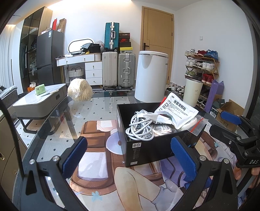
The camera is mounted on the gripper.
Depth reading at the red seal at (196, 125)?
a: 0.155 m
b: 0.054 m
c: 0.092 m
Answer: a: 0.155 m
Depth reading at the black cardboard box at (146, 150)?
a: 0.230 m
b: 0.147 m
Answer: b: 0.147 m
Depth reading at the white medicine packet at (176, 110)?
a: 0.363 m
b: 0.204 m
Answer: b: 0.204 m
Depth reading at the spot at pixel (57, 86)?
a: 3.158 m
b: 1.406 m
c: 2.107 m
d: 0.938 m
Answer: d: 0.938 m
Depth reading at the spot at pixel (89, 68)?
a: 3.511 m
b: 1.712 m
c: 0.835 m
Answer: b: 1.712 m
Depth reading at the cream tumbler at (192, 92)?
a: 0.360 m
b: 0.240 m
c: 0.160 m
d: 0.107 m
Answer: a: 0.360 m
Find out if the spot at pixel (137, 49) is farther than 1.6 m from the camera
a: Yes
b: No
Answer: a: Yes
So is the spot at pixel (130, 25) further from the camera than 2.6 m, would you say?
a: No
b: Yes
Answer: a: No
